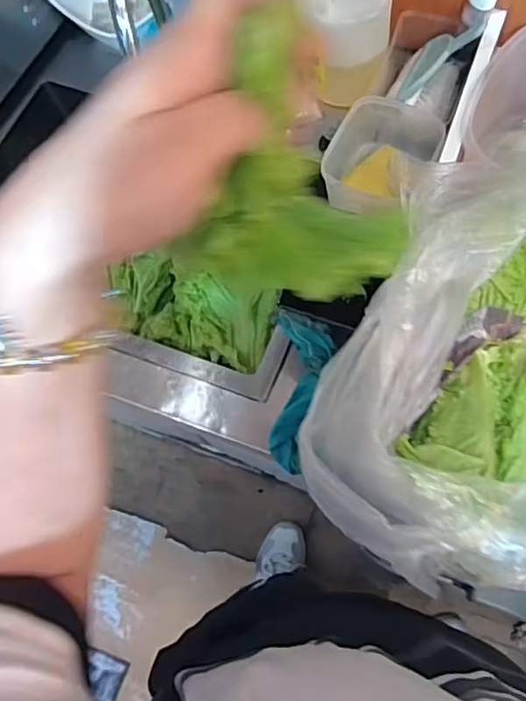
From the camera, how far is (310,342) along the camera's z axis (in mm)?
580

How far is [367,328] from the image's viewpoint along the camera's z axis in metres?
0.44

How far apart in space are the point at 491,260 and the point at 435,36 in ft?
1.56

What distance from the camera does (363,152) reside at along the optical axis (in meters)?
0.70

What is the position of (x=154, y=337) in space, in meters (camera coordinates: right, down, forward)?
(-0.122, -0.019, 0.709)

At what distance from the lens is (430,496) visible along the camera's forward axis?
1.127 feet

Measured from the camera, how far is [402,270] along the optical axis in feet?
1.32

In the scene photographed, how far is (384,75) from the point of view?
69.4 cm

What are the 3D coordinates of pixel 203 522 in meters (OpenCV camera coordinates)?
(-0.119, 0.391, 1.343)

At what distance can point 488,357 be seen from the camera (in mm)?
473

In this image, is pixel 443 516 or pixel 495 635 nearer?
pixel 443 516

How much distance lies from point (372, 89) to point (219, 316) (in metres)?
0.35

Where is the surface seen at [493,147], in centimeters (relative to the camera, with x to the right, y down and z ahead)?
(33.3, -29.2, 72.7)

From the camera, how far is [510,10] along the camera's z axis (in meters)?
0.63

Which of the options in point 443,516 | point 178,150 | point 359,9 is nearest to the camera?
point 178,150

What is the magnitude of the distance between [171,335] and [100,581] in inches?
33.39

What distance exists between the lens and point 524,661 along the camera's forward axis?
3.731ft

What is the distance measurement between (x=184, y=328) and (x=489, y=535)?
45.3 centimetres

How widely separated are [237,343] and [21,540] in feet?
1.44

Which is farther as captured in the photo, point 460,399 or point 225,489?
point 225,489

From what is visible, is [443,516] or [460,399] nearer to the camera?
[443,516]

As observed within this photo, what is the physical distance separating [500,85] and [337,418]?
54.3cm

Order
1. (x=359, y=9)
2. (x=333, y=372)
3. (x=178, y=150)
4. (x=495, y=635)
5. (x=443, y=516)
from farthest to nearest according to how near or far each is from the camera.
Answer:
(x=495, y=635), (x=359, y=9), (x=333, y=372), (x=443, y=516), (x=178, y=150)
